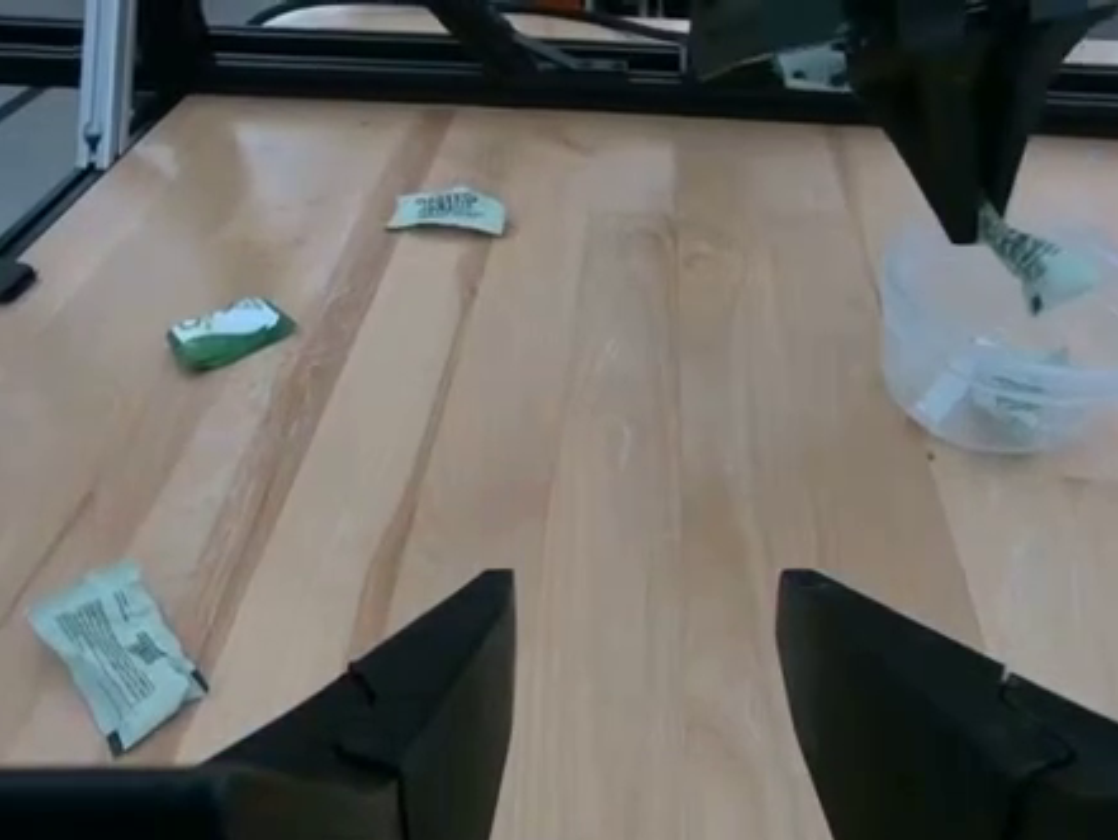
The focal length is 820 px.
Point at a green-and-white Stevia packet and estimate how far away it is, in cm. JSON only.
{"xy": [455, 206], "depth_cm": 43.0}
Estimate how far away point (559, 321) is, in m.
0.368
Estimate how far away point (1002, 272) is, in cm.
33.8
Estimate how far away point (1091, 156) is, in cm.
48.9
